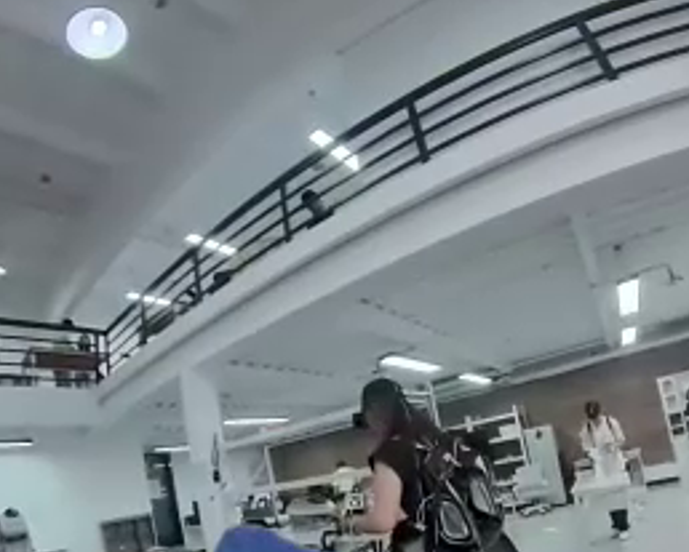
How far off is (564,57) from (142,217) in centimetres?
527.2

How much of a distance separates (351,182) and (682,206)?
2633 millimetres

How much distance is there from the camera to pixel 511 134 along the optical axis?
219.7 cm

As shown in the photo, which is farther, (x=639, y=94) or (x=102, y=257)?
(x=102, y=257)

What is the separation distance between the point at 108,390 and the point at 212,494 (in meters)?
2.50

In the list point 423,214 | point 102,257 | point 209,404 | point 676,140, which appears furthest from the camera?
point 102,257

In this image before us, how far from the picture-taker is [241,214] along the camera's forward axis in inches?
158.33

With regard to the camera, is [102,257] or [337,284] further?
[102,257]

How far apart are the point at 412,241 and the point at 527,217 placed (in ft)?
2.27

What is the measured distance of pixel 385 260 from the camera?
2.61 m

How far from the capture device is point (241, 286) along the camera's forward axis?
3.35 m

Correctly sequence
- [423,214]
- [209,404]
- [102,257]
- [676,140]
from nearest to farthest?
[676,140]
[423,214]
[209,404]
[102,257]

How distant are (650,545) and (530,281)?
9.952 feet

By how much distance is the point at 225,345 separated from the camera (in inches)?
136.53

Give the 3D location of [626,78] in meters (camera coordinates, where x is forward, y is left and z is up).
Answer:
(1.890, -1.409, 1.163)

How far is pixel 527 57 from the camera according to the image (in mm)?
2682

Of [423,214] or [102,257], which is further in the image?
[102,257]

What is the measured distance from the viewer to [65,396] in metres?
4.91

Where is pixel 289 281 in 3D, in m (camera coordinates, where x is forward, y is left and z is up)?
(3.116, 0.407, -0.034)

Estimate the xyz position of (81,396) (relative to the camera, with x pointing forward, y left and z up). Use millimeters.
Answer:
(5059, 3646, -1391)

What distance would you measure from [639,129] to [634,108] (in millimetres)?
114

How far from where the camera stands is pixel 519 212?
86.57 inches

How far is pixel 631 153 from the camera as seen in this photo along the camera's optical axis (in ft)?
6.07
